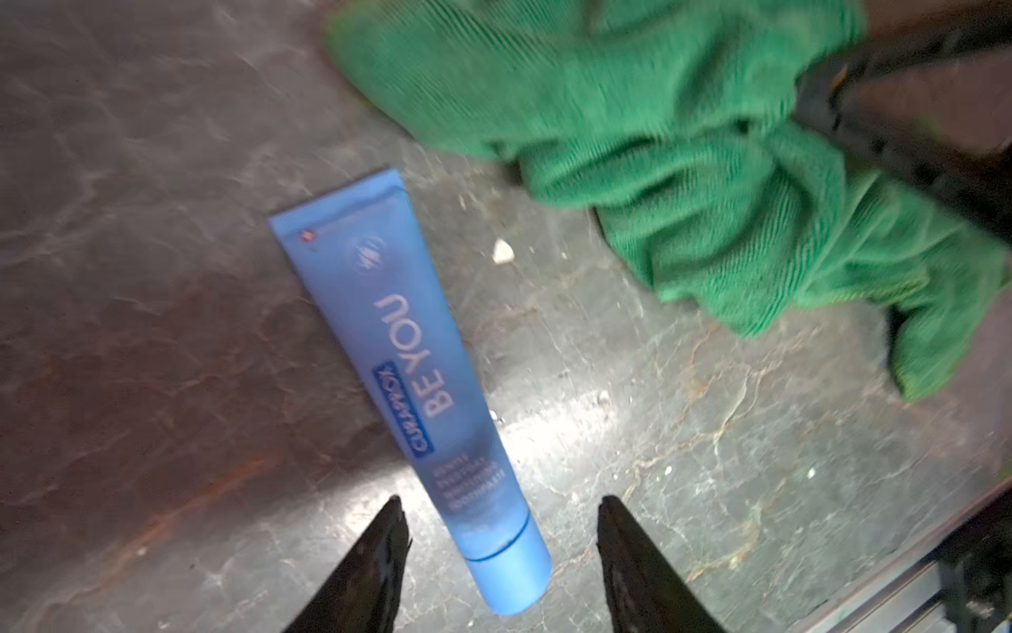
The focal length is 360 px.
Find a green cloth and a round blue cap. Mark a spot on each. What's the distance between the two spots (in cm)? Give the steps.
Green cloth: at (634, 99), depth ≈ 10.5 cm
Round blue cap: at (511, 574), depth ≈ 12.2 cm
Difference across the image ≈ 14.8 cm
Depth difference = 12.2 − 10.5 = 1.7 cm
Straight-line distance = √(difference across the image² + depth difference²) = √(14.8² + 1.7²) = 14.9 cm
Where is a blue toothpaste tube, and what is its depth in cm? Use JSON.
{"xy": [353, 242], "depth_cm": 12.0}
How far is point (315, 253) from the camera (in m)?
0.120
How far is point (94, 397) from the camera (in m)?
0.111
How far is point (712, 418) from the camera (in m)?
0.182
